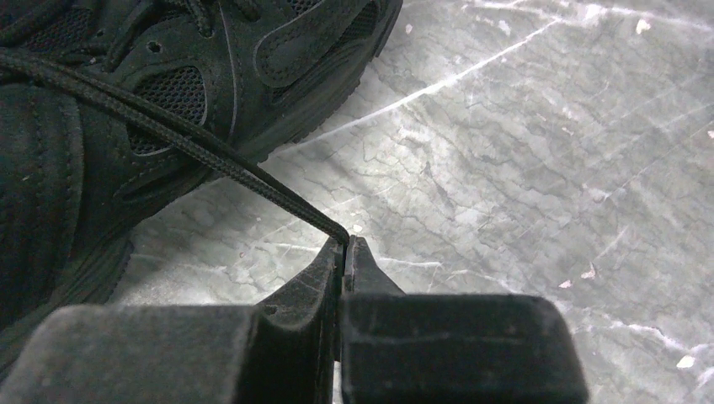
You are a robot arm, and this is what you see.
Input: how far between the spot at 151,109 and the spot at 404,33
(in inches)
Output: 5 in
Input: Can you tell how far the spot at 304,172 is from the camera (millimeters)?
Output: 181 mm
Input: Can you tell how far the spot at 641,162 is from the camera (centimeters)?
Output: 21 cm
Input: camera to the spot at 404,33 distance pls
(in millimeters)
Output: 192 mm
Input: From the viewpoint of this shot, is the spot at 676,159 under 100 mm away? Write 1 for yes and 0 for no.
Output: 0
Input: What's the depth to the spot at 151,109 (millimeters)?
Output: 100 mm
